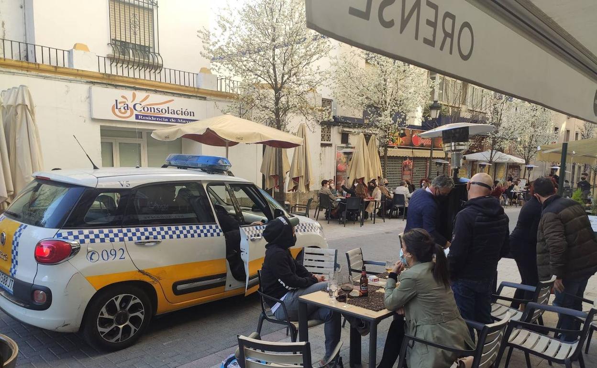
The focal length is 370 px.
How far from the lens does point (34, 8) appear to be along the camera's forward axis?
9273mm

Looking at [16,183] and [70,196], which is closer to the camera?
[70,196]

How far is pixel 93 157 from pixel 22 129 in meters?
3.51

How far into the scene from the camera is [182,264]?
437 cm

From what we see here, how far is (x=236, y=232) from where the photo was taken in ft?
16.2

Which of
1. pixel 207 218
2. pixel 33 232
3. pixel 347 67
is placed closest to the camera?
pixel 33 232

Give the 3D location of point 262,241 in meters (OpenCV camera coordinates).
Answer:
(-0.48, 0.77, 5.01)

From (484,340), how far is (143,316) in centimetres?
339

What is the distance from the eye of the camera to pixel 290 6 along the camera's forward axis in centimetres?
1151

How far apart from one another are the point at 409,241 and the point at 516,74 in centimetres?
143

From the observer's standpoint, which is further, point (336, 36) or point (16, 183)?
point (16, 183)

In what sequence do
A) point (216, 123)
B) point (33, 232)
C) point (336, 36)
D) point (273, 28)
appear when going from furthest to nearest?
1. point (273, 28)
2. point (216, 123)
3. point (33, 232)
4. point (336, 36)

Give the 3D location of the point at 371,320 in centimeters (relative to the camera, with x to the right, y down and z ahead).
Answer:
(58, 109, 297)

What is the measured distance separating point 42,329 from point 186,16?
10753mm

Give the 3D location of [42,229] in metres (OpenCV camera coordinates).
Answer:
(-2.50, 0.45, 3.66)

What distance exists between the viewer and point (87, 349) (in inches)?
156

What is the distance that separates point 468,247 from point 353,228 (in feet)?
28.1

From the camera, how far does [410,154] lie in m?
22.0

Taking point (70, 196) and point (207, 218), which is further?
point (207, 218)

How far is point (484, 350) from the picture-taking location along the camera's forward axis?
9.30 feet

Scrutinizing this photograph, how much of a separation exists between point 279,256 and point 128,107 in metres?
8.63

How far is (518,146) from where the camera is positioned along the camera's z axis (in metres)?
27.9

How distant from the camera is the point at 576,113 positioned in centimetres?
286
